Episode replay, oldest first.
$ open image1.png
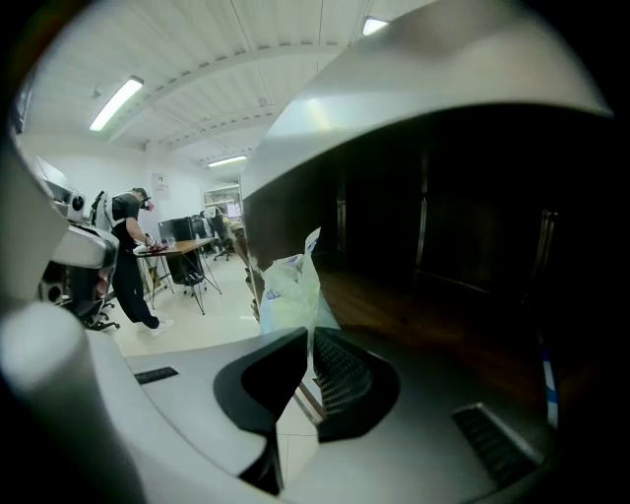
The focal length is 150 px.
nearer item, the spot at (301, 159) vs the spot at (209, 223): spot at (301, 159)
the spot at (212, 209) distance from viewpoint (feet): 8.4
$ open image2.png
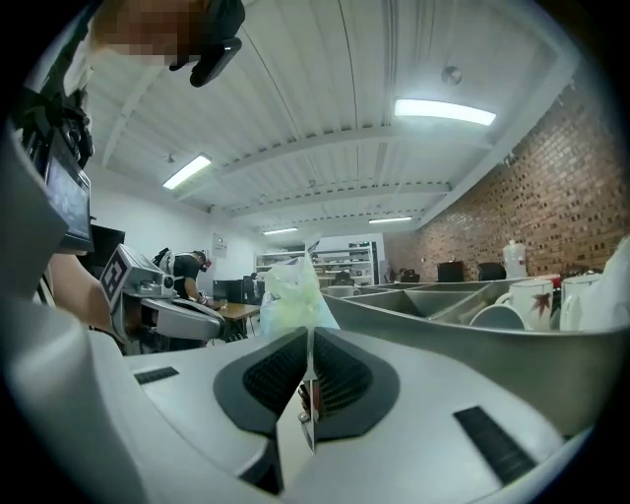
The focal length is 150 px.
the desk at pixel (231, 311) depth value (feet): 4.8
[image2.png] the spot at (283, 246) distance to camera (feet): 14.1
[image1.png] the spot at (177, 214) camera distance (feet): 8.5
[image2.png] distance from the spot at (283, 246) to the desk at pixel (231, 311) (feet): 9.6
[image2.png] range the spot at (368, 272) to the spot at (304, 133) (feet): 9.7
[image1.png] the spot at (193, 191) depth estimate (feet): 9.6
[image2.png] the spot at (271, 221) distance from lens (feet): 13.4
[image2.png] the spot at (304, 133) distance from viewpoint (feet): 5.1
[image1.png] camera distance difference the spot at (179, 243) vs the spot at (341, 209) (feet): 2.6
